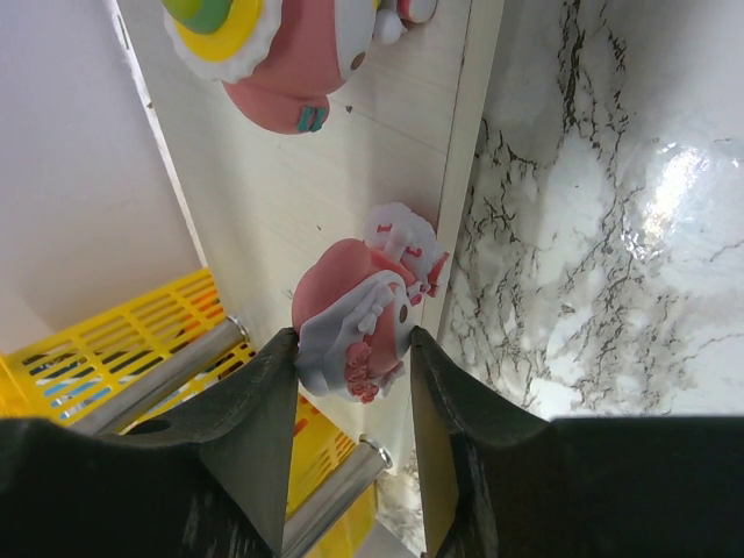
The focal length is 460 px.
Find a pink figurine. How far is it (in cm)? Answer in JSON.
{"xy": [303, 47], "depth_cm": 8.3}
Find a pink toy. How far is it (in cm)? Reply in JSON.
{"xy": [355, 299], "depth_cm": 12.8}
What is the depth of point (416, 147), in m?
0.14
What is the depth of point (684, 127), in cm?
14.5
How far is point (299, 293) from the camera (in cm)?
14.0
